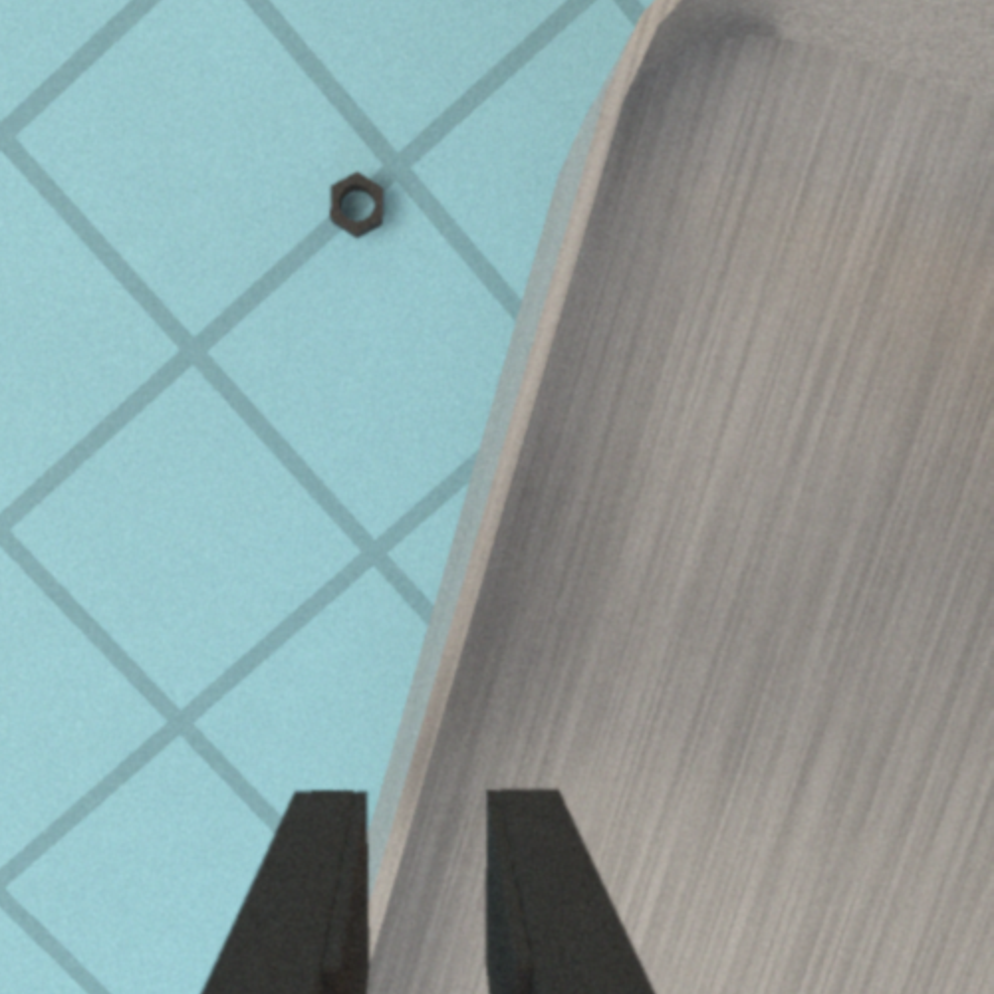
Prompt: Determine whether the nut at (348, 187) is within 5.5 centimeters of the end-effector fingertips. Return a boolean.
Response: false

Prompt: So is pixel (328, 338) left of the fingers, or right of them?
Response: left

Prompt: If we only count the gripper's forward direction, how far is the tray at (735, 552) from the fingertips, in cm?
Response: approximately 6.4 centimeters

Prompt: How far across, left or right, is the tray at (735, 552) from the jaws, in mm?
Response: 60 millimeters to the right

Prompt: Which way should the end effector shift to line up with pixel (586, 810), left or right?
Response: right

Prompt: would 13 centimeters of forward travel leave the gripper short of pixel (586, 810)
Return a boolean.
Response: false

